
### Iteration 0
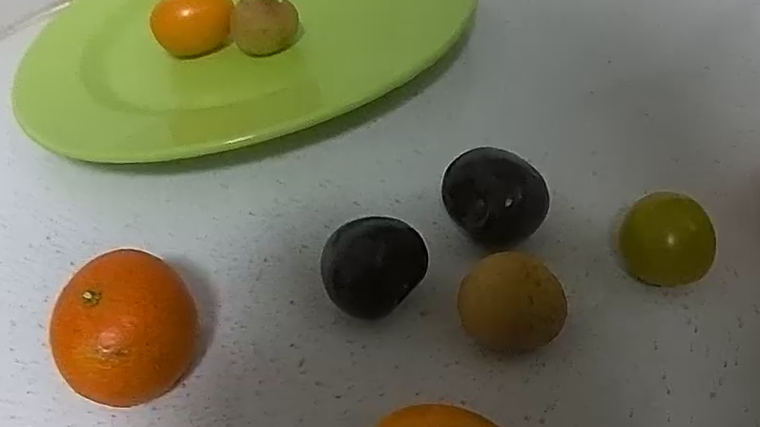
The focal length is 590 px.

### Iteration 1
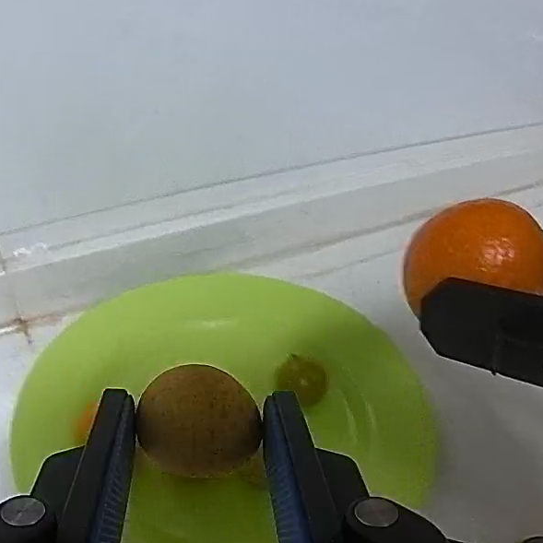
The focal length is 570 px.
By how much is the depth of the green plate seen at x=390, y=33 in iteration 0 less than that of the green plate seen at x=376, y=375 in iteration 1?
7.7 cm

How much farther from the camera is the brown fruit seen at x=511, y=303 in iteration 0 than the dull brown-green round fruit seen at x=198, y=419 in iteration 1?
2.8 cm

